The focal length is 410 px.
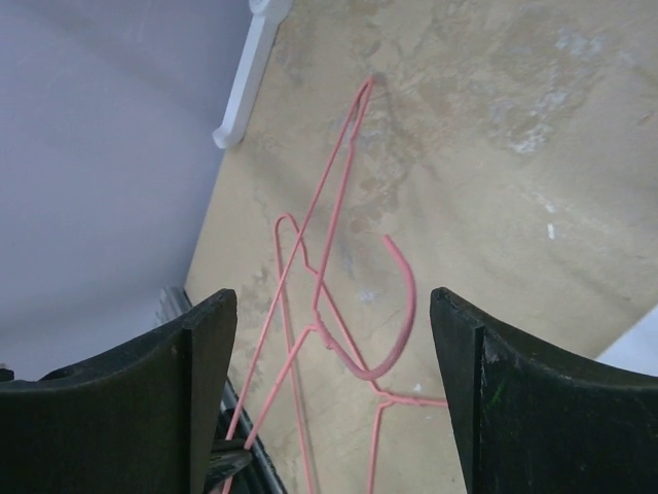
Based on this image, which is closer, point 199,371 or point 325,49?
point 199,371

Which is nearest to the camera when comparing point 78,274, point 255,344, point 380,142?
point 380,142

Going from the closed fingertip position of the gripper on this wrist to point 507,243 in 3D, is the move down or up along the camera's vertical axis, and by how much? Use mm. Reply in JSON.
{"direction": "up", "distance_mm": 22}

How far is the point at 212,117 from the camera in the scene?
563mm

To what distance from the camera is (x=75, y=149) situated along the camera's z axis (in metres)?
0.497

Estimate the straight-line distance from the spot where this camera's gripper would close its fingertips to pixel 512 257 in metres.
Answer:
0.159

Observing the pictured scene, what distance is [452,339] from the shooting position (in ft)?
0.399

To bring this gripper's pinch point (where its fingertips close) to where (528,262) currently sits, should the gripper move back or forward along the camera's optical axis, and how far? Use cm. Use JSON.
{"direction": "forward", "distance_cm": 10.2}

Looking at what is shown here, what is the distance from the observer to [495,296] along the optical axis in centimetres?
26.8

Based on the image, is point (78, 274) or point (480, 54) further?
point (78, 274)

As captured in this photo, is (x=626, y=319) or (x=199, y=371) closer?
(x=199, y=371)

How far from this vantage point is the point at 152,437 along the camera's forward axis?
0.081m

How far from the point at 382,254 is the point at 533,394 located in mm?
271

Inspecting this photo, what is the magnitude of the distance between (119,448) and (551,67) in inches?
11.18

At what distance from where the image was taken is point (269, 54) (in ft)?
1.571

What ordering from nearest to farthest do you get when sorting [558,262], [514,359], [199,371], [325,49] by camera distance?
[514,359] → [199,371] → [558,262] → [325,49]

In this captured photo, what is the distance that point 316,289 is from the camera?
398 mm

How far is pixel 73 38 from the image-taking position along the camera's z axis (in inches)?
17.14

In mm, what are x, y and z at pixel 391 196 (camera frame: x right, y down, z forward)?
(46, -47, 336)

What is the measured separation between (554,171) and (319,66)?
265mm

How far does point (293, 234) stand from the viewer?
0.437 metres

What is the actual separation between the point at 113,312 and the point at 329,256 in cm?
46.4

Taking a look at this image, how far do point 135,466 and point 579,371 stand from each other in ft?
0.277

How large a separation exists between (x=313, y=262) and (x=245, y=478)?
0.948ft

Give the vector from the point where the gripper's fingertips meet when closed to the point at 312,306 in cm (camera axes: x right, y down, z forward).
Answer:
(-2.3, 3.8, 25.6)

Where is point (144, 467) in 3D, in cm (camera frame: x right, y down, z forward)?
(-3.8, 4.2, 7.9)

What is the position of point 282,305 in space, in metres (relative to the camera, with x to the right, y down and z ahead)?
(-0.059, 0.058, 0.446)
